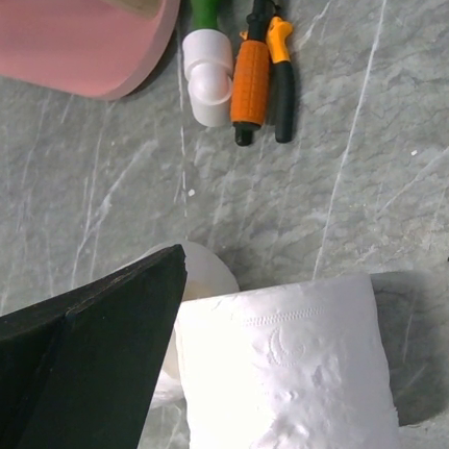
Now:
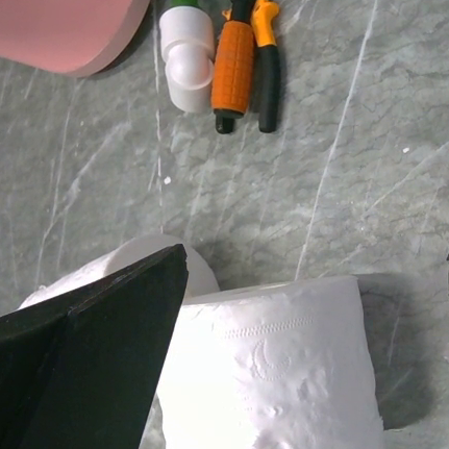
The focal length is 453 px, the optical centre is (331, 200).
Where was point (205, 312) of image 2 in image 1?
[225, 302]
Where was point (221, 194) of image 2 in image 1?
[241, 203]
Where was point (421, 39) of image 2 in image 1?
[425, 48]
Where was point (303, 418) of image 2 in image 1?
[318, 403]
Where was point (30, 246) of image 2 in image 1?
[65, 260]
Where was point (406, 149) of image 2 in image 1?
[414, 152]
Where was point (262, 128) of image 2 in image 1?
[278, 139]
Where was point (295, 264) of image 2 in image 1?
[312, 266]
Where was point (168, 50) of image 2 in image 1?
[190, 70]
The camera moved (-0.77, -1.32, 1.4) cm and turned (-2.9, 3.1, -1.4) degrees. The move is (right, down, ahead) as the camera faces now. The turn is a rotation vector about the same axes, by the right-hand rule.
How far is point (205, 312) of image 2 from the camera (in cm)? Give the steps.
In image 1: (225, 302)
Lens distortion: small
Corrected for the turn = (225, 302) rotated by (2.9, -3.1, 1.4) degrees = (198, 277)
Parallax in y = 277 - 312 = -35 px
Pixels from centre = 277 - 200 = 77 px
Depth = (focal length × move down - pixels from centre × move ahead) / parallax = (453 × (-1.32) - 77 × 1.4) / (-35) = (-597.96 - 107.8) / (-35) = -705.76 / (-35) = 20.2 cm
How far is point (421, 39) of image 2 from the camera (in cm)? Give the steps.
In image 1: (425, 48)
Lens distortion: small
Corrected for the turn = (425, 48) rotated by (2.9, -3.1, 1.4) degrees = (405, 26)
Parallax in x = 405 - 421 = -16 px
Pixels from centre = 405 - 331 = 74 px
Depth = (focal length × move right - pixels from centre × move ahead) / parallax = (453 × (-0.77) - 74 × 1.4) / (-16) = (-348.81 - 103.6) / (-16) = -452.41 / (-16) = 28.3 cm
